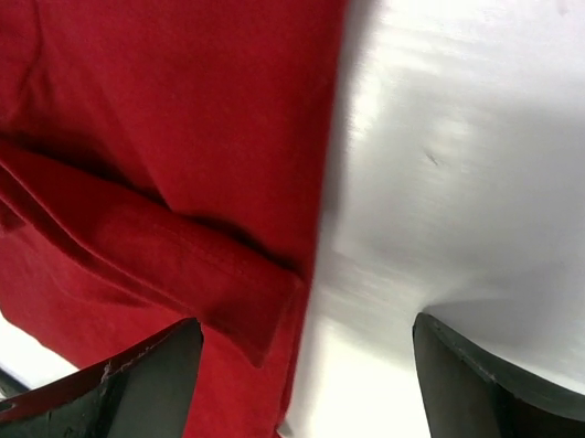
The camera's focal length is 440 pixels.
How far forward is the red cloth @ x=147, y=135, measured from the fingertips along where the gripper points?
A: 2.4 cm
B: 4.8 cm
B
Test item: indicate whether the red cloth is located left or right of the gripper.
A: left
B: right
A
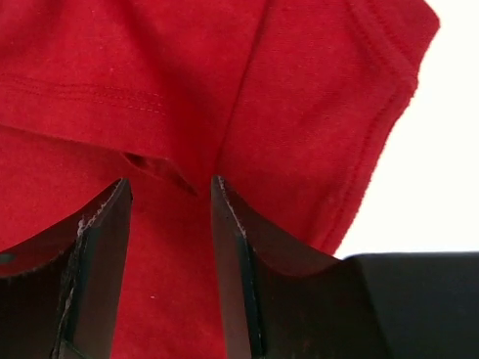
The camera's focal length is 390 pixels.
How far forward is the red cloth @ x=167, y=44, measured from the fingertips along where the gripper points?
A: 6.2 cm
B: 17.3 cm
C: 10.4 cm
A
